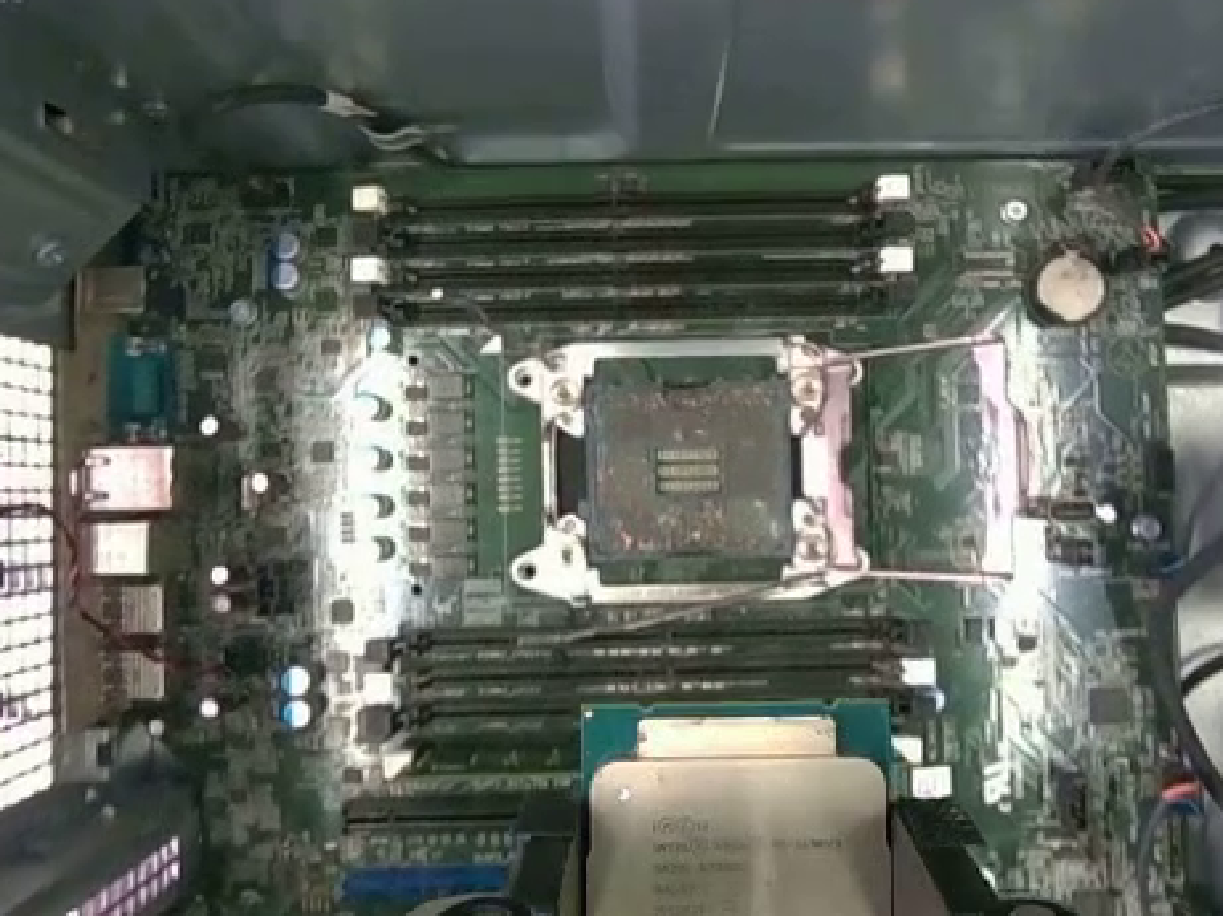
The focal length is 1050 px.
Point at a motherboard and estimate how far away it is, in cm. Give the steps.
Position in the image: (515, 450)
Opposite edges: (91, 553), (1168, 553)
Size in the image = 1168 − 91 = 1077 px
True size ≈ 30.2 cm
Distance from the camera = focal length × true size / size in the image = 1050 × 30.2 / 1077 = 29.4 cm
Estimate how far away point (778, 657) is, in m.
0.304
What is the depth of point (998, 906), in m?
0.114
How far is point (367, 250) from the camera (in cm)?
29.6
